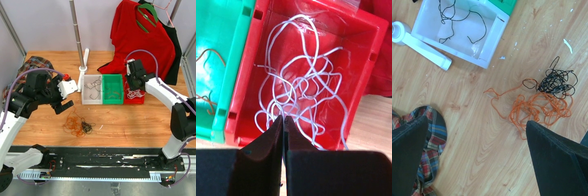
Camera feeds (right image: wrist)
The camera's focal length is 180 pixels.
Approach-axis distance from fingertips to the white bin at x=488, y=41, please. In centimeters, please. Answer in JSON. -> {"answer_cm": 25.0}
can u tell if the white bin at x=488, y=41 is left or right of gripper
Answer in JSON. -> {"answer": "right"}
